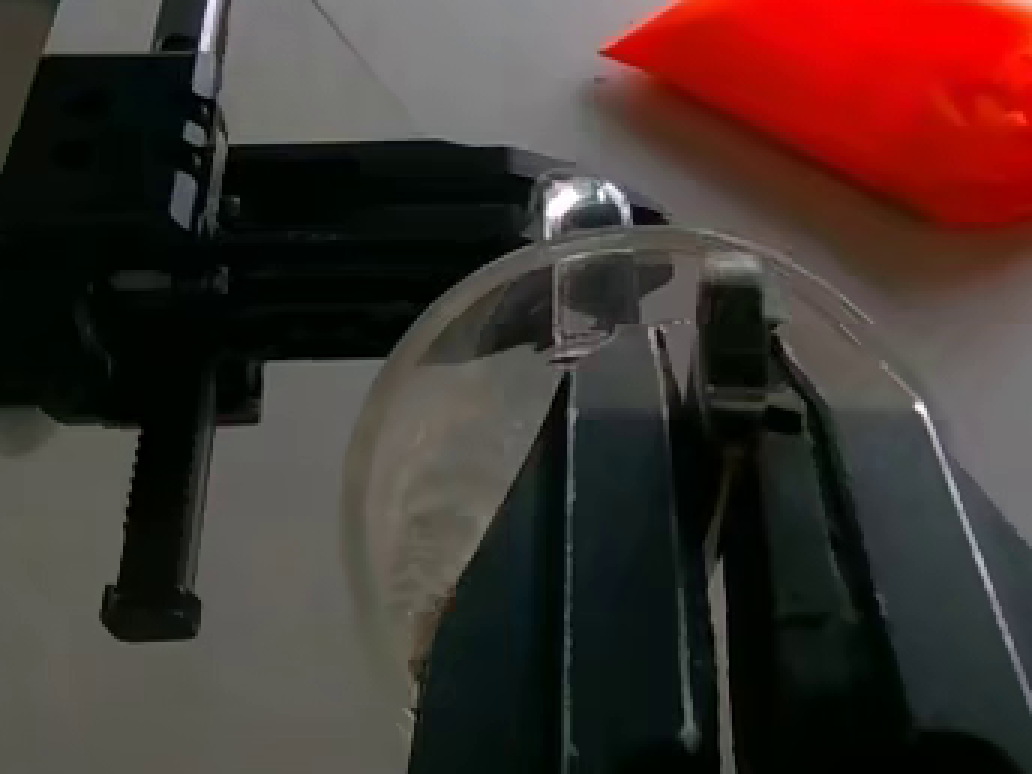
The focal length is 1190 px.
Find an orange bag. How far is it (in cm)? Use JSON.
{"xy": [976, 109], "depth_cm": 40.7}
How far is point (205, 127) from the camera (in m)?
0.18
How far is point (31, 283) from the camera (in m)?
0.16
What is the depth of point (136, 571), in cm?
16.3
